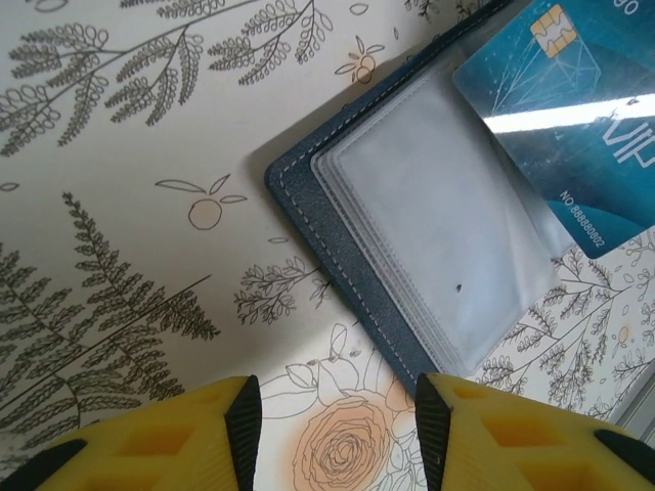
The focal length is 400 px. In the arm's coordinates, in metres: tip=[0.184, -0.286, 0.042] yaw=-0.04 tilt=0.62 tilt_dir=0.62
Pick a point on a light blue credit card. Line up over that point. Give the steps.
Light blue credit card: pixel (573, 113)
Going straight down, the gripper lands at: (289, 354)
Error right in the picture ≈ 0.077 m
Error up in the picture ≈ 0.070 m
Picture right, in the arm's axes = (cos(yaw), sin(yaw)) = (cos(-0.04), sin(-0.04)) = (0.999, -0.040)
Picture up, in the arm's axes = (-sin(yaw), cos(yaw)) = (0.040, 0.999)
Move = error right * picture right + error up * picture up = 0.077 * (0.999, -0.040) + 0.070 * (0.040, 0.999) = (0.080, 0.067) m
New position = tip + move = (0.184, -0.286) + (0.080, 0.067) = (0.264, -0.219) m
Length of the move = sqrt(0.080^2 + 0.067^2) = 0.104 m
Already lined up (within 0.02 m)? 0.104 >= 0.02, so no
